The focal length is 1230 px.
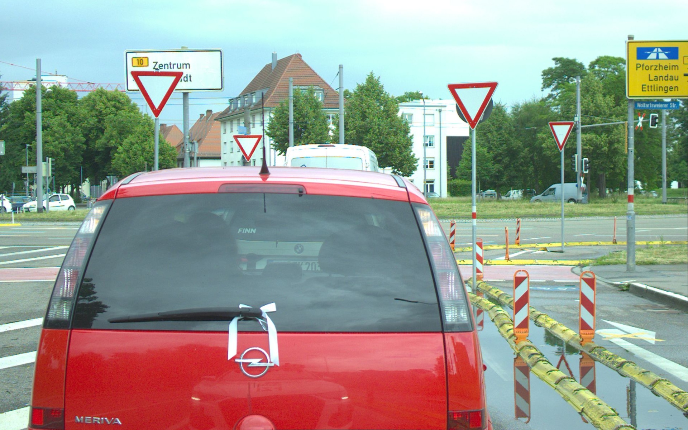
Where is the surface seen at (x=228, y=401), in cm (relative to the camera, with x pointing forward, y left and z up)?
(388, 36, -60)

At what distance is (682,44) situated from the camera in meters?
23.2

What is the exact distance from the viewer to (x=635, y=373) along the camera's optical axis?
10377mm

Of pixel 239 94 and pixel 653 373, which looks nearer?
pixel 653 373

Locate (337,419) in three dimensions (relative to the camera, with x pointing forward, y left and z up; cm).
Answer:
(392, 2, -66)

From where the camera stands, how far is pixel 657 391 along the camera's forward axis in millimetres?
9462

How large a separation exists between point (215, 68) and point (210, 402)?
19.6 metres

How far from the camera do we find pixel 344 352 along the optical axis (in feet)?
13.0

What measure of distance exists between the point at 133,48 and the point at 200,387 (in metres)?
19.6

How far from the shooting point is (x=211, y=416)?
3905 mm

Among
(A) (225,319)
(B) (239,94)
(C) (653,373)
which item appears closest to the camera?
(A) (225,319)

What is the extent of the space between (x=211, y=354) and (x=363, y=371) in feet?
1.61

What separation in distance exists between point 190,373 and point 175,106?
50.6 ft

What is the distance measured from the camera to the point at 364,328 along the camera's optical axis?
3975mm

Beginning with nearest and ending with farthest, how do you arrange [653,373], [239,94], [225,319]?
[225,319] < [653,373] < [239,94]

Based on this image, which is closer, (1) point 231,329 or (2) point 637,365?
(1) point 231,329

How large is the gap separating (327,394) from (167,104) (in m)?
15.5

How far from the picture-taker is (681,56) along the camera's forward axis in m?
23.2

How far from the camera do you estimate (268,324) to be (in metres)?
3.94

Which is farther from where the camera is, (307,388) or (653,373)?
(653,373)

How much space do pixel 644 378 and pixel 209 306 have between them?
22.8 ft

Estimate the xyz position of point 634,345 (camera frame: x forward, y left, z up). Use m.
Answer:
(12.23, -2.92, -1.34)

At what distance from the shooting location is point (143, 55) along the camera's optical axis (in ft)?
75.5
